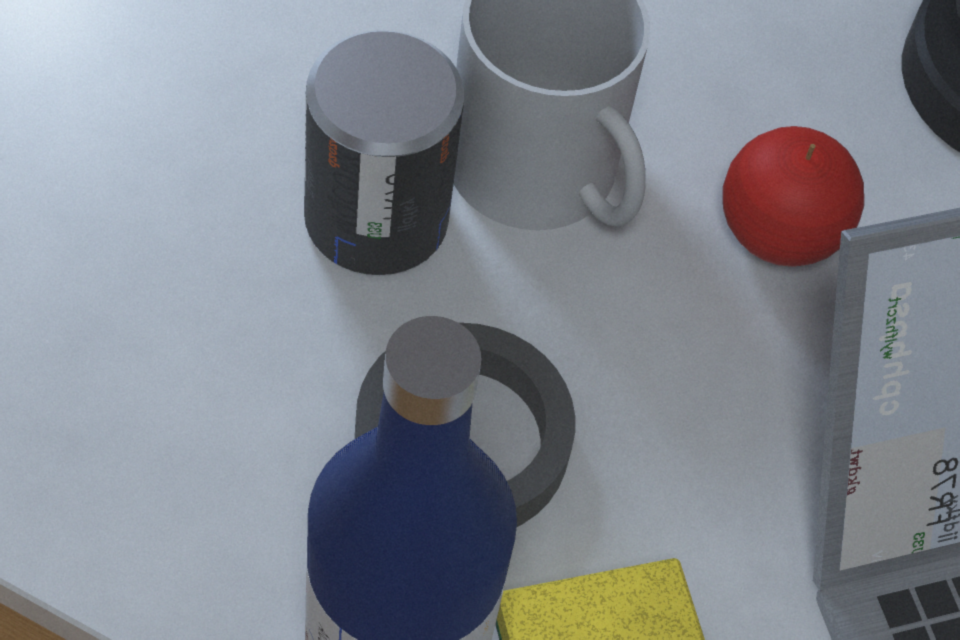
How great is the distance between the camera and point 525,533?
2.954ft

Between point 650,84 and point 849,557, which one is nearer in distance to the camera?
point 849,557

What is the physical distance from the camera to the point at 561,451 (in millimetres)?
897

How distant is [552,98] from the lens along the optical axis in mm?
897

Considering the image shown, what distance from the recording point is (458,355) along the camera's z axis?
0.598m

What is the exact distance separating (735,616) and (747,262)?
0.198 metres

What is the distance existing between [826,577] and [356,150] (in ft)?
0.957

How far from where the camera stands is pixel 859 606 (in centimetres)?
88.2

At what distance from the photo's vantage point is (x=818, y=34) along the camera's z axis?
3.533ft

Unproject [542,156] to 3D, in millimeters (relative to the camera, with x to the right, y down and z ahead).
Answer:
(31, -80, 936)

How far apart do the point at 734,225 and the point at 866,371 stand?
168mm

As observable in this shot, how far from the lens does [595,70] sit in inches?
39.31

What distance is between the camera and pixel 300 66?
103.4 cm

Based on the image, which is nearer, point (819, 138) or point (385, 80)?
point (385, 80)

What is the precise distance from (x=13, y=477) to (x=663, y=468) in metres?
0.307

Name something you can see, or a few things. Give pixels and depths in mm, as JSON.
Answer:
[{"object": "mug", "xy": [545, 133], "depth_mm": 921}]

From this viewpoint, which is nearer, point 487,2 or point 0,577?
point 0,577

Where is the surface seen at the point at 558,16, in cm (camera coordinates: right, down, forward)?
(4.0, -15.5, 98.0)
